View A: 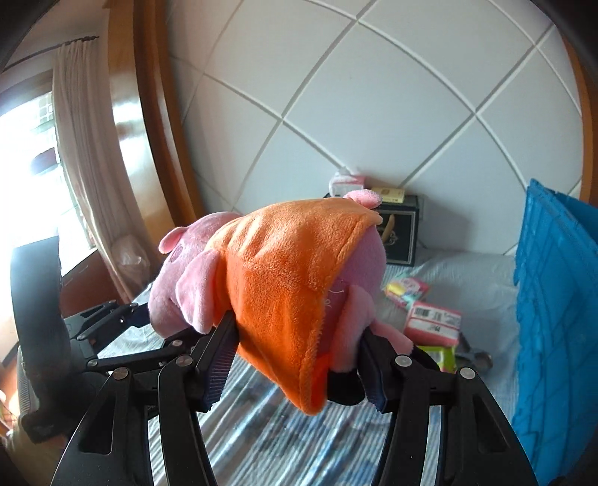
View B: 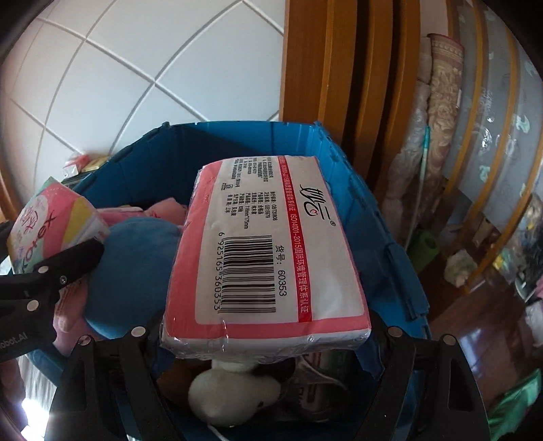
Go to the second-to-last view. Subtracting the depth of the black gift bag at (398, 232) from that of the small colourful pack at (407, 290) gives -9.7 cm.
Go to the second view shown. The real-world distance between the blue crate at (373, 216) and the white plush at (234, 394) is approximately 17.0 cm.
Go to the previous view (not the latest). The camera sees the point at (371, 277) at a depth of 9.9 cm.
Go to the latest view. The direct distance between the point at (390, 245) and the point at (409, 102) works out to 73.8 cm.
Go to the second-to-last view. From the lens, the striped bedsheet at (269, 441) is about 27.5 cm away.
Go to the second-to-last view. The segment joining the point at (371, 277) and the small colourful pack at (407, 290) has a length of 42.0 cm.
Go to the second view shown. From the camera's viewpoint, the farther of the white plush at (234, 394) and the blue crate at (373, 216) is the blue crate.
